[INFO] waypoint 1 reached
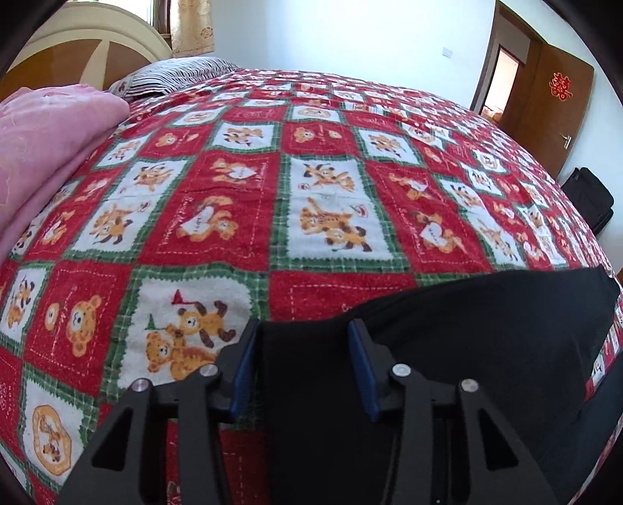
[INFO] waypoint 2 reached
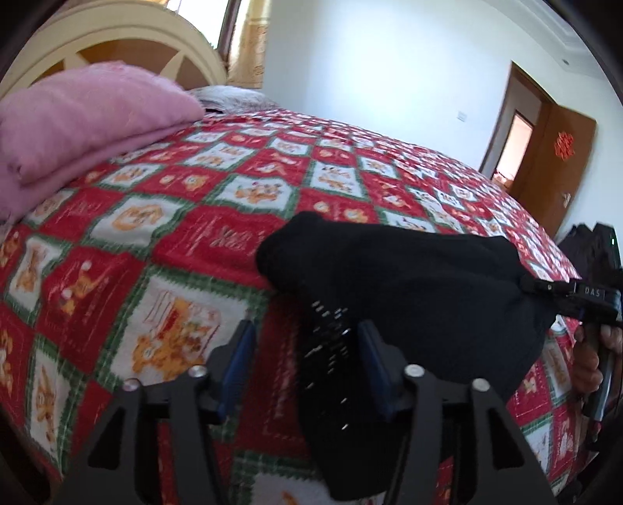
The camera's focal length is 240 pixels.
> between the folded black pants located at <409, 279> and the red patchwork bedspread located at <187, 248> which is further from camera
The red patchwork bedspread is the farther one.
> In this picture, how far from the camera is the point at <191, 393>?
The camera is 2.4 in from the point at <191, 393>.
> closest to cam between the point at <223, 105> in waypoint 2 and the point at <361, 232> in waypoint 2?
The point at <361, 232> in waypoint 2, it seems.
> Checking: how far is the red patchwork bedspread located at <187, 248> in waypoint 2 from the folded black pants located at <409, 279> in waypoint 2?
~6.2 in
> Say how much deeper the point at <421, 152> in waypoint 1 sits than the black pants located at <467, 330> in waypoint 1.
6.8 in, approximately.
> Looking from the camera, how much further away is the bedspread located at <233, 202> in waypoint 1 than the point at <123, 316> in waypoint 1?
2.8 in, approximately.
